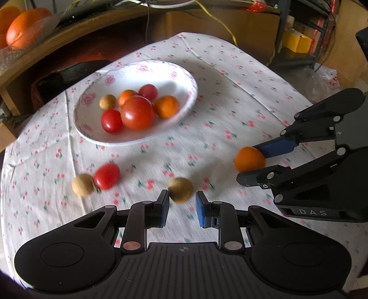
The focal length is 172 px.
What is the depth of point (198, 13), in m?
0.310
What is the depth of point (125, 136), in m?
0.206
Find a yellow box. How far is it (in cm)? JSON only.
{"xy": [296, 41], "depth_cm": 66.4}
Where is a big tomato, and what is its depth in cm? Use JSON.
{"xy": [138, 112], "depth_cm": 18.9}
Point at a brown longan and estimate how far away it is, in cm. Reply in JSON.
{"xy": [82, 184], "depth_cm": 16.3}
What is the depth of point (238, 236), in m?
0.065
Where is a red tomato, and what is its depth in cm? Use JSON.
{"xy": [106, 176], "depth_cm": 16.9}
